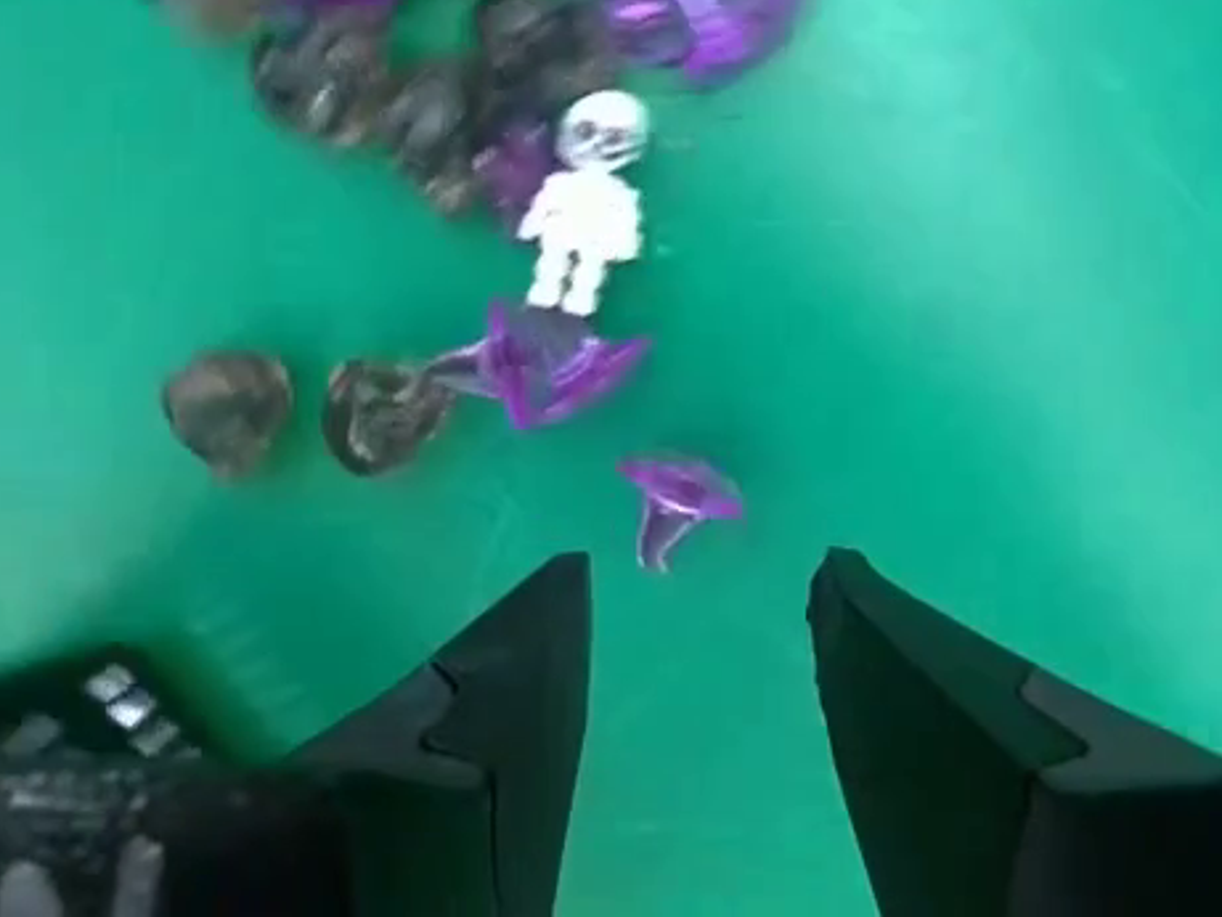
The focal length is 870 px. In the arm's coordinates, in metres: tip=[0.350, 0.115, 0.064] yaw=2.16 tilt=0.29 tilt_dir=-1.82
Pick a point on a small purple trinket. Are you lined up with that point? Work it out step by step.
Small purple trinket: pixel (677, 496)
Going straight down, the gripper lands at: (736, 510)
Gap right in the image ≈ -0.011 m
Gap up in the image ≈ 0.002 m
Image right, in the arm's axes = (cos(yaw), sin(yaw)) = (cos(2.16), sin(2.16)) = (-0.556, 0.831)
Image up, in the arm's axes = (-sin(yaw), cos(yaw)) = (-0.831, -0.556)
Move = gap right × image right + gap up × image up = -0.011 × (-0.556, 0.831) + 0.002 × (-0.831, -0.556) = (0.004, -0.010) m
New position = tip + move = (0.350, 0.115) + (0.004, -0.010) = (0.354, 0.105) m
Distance to move = √(0.004² + (-0.010)²) = 0.011 m
Lined up (within 0.02 m)? 0.011 < 0.02, so yes
